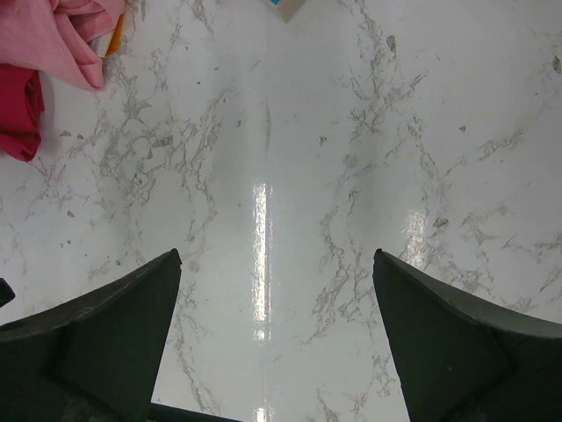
Would the hand remain short of the red cloth at (x=22, y=105) following a 50 cm forward move along its axis?
Answer:
No
Left/right offset of the red cloth at (x=22, y=105) with respect to the end effector? Report lengths in cm. Digits only. Positive means right.
Answer:
-26.8
